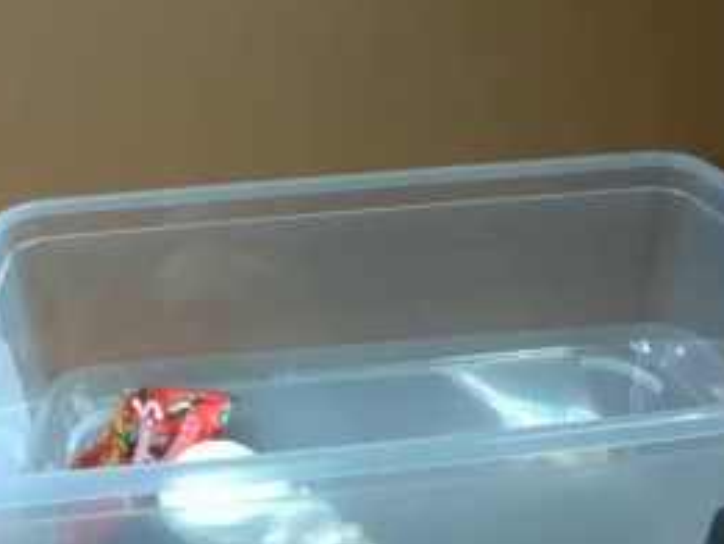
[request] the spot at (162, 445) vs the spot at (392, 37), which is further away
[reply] The spot at (392, 37).
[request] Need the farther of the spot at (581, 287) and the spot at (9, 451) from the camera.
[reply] The spot at (581, 287).
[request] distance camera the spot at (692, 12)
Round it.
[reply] 25 inches.
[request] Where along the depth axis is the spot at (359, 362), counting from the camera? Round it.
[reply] 17 inches.
